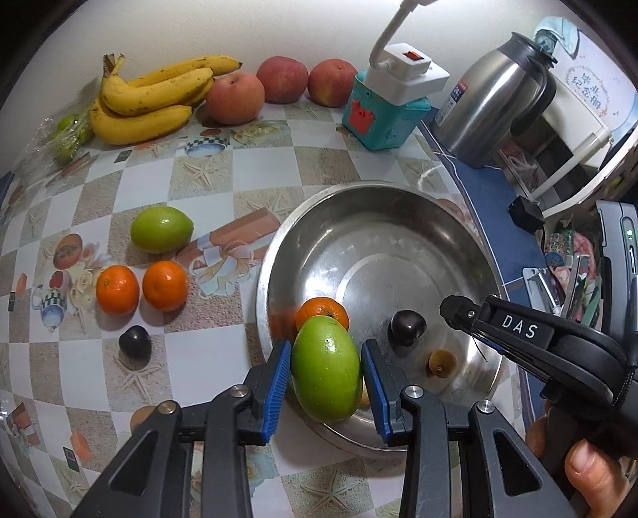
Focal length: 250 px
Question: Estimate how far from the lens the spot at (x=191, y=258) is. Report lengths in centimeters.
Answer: 18.1

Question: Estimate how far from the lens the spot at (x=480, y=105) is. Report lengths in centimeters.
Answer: 24.4

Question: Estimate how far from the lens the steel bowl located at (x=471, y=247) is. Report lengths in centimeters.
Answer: 22.2

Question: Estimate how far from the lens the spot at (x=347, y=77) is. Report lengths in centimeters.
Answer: 25.1

